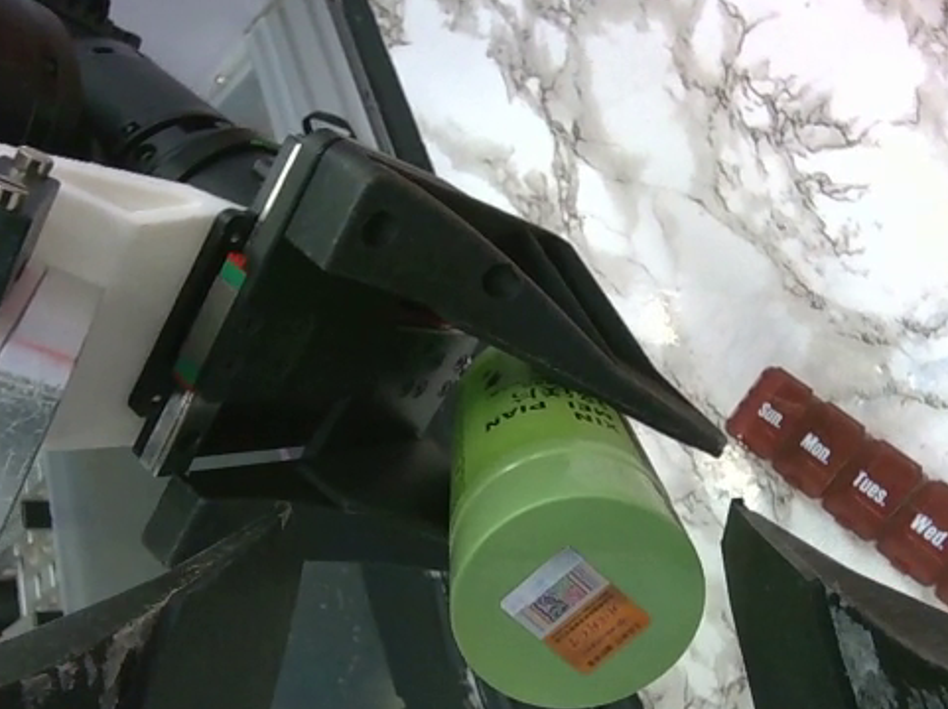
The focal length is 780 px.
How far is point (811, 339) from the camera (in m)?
0.376
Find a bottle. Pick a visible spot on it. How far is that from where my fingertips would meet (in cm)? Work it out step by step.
Where the fingertips would meet: at (511, 526), depth: about 14.9 cm
Bottle: at (574, 566), depth: about 14.1 cm
Ahead = object depth - fingertip depth = 14.1 - 14.9 = -0.8 cm
Right of the fingertips: about 1.2 cm
Down from the fingertips: about 0.6 cm
Total distance = sqrt(ahead^2 + right^2 + down^2) = sqrt((-0.8)^2 + 1.2^2 + 0.6^2) = 1.6 cm
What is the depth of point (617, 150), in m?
0.452
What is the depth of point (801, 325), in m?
0.380
